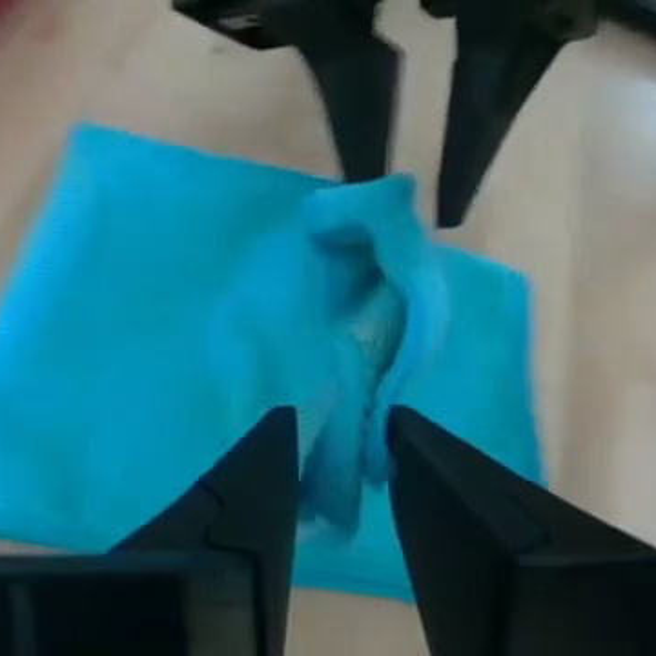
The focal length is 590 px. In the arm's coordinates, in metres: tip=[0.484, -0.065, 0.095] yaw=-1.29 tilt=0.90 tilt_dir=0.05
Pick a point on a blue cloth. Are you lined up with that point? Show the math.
Blue cloth: at (235, 288)
Spot straight below the gripper: (243, 536)
Error right in the picture ≈ -0.009 m
Error up in the picture ≈ 0.085 m
Picture right, in the arm's axes = (cos(yaw), sin(yaw)) = (cos(-1.29), sin(-1.29)) = (0.277, -0.961)
Picture up, in the arm's axes = (-sin(yaw), cos(yaw)) = (0.961, 0.277)
Move = error right × picture right + error up × picture up = -0.009 × (0.277, -0.961) + 0.085 × (0.961, 0.277) = (0.079, 0.032) m
Goal = tip + move = (0.484, -0.065) + (0.079, 0.032) = (0.563, -0.033) m
Length of the move = √(0.079² + 0.032²) = 0.085 m
Lined up (within 0.02 m)? 0.085 ≥ 0.02, so no
